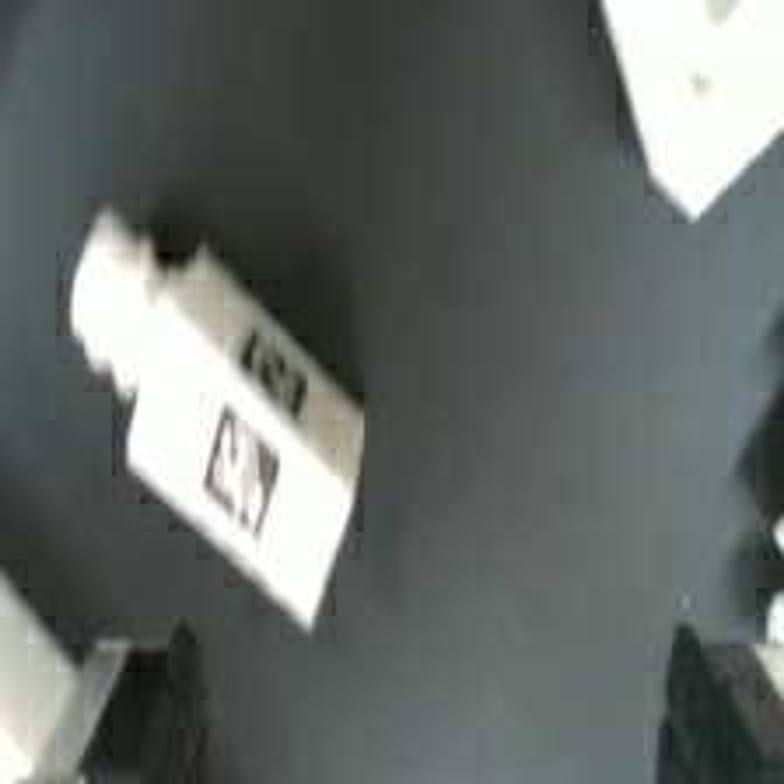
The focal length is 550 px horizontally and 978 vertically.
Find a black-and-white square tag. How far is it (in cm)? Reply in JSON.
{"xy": [239, 470], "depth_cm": 16.5}
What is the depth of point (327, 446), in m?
0.171
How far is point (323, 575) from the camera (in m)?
0.171
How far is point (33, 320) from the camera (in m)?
0.191
